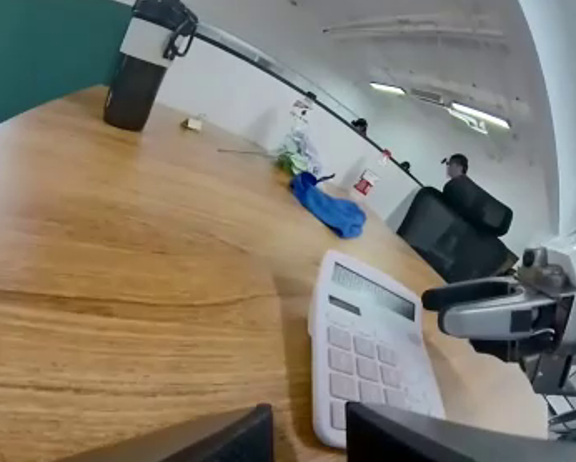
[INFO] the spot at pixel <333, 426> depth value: 10 cm.
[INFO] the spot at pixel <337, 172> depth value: 98 cm.
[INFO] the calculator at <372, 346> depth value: 16 cm.
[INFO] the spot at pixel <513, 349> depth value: 17 cm.
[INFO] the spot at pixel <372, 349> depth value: 15 cm.
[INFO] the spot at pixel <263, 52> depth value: 465 cm.
